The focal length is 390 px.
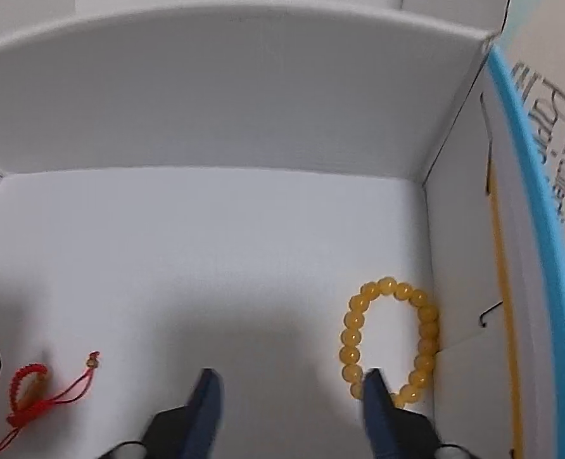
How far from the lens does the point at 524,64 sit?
0.32 m

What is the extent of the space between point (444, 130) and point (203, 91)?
0.13 m

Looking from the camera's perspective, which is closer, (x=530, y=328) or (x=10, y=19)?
(x=530, y=328)

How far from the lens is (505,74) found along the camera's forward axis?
5.45 inches

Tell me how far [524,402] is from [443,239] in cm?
11.5

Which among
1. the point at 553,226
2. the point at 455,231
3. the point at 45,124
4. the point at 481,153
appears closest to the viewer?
the point at 553,226

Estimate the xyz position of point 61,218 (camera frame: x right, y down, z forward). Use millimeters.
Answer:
(-155, -12, 243)

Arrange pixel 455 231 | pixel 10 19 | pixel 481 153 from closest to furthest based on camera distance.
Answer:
pixel 481 153, pixel 455 231, pixel 10 19

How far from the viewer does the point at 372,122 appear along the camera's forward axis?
0.688ft

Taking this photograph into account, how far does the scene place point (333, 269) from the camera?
0.731 feet

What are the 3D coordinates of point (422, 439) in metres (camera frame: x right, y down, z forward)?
(0.033, 0.048, 0.077)

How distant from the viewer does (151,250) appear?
231mm

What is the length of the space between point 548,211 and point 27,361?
0.920 feet

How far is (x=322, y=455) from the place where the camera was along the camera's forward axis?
0.579 ft

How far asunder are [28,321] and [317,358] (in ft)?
0.61

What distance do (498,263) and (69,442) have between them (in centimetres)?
24.1

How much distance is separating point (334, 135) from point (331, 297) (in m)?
0.09

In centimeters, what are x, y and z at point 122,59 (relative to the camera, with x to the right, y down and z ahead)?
(-8.2, -9.0, 17.7)

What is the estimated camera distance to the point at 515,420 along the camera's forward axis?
0.348 feet

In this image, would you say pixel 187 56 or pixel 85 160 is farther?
pixel 85 160

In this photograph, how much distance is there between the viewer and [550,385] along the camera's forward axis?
0.296 ft

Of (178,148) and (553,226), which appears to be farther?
(178,148)

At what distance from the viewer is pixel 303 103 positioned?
20.2cm
